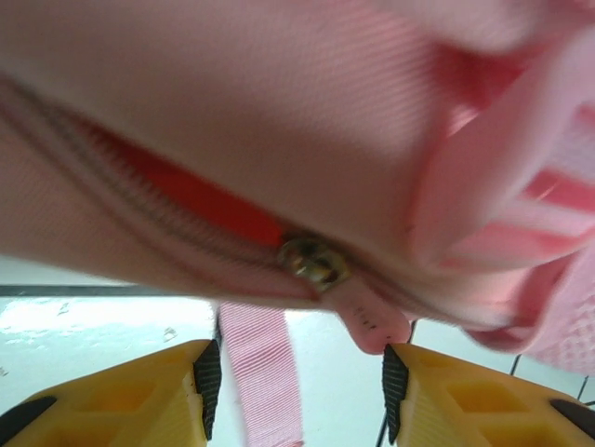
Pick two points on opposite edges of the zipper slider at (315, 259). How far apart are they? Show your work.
True size ≈ 1.0 cm
Opposite edges: (303, 277), (325, 245)
Apparent size = √((325 − 303)² + (277 − 245)²) = 39 px
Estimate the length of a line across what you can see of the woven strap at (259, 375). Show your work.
True size ≈ 2.7 cm
Opposite edges: (235, 381), (295, 367)
Apparent size = √((295 − 235)² + (381 − 367)²) = 62 px
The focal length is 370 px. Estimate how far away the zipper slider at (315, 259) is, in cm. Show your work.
Distance = focal length × true size / apparent size = 370 × 1.0 / 39 = 9.5 cm
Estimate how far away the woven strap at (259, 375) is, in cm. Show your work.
Distance = focal length × true size / apparent size = 370 × 2.7 / 62 = 16.1 cm
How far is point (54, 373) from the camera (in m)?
0.121
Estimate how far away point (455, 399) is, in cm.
6.8
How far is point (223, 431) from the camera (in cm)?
15.6
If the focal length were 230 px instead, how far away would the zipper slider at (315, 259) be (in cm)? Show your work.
Distance = focal length × true size / apparent size = 230 × 1.0 / 39 = 5.9 cm
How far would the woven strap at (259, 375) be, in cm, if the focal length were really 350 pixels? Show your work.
Distance = focal length × true size / apparent size = 350 × 2.7 / 62 = 15.2 cm
